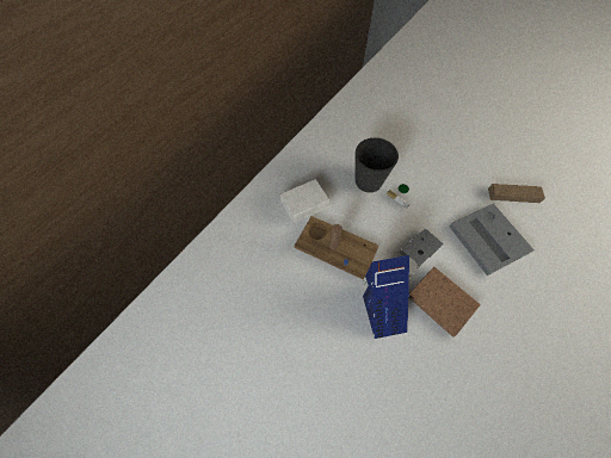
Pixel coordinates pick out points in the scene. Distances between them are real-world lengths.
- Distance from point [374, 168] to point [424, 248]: 18 centimetres
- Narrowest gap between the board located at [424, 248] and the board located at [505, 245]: 4 centimetres
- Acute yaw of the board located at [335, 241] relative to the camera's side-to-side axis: 27 degrees
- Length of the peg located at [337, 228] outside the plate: 6 centimetres
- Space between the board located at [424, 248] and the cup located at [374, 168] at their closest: 11 centimetres
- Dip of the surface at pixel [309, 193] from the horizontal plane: 0 degrees
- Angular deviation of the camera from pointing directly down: 27 degrees
